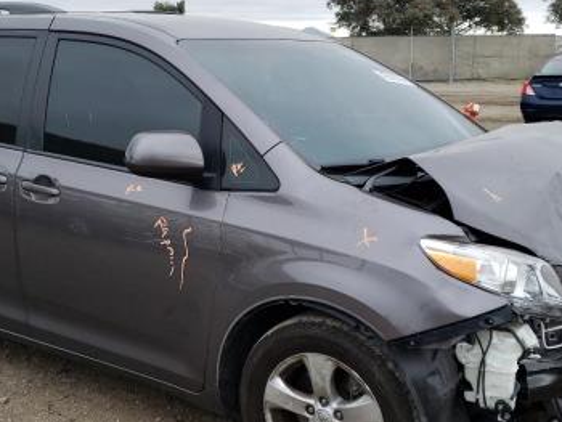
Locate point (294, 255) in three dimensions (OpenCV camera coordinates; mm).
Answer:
(49, 164, 3251)

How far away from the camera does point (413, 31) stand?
191ft

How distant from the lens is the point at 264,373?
132 inches

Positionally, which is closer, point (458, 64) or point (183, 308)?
point (183, 308)

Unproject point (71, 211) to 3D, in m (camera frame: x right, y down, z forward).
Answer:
(-0.91, 0.00, 3.84)

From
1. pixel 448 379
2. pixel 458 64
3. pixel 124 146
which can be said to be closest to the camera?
pixel 448 379

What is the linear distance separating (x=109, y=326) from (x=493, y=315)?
1687mm

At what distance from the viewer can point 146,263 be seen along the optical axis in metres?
3.63

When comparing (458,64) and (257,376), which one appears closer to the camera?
(257,376)

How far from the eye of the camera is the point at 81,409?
13.8ft

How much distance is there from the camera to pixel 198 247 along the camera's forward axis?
3477 mm

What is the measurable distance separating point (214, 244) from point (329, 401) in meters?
0.74

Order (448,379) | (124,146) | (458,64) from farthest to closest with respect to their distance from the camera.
(458,64) → (124,146) → (448,379)

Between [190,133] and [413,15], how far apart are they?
56288mm

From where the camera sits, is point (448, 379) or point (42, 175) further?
point (42, 175)

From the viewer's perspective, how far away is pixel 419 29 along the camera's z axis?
59.0m

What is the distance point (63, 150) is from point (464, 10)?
65.3 meters

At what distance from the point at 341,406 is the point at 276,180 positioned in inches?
34.3

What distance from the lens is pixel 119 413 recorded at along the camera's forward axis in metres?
4.18

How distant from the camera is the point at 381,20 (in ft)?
194

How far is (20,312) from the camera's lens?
4192mm

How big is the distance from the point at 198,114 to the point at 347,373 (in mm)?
1194

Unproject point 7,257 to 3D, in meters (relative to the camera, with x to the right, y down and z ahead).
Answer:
(-1.29, 0.22, 4.14)
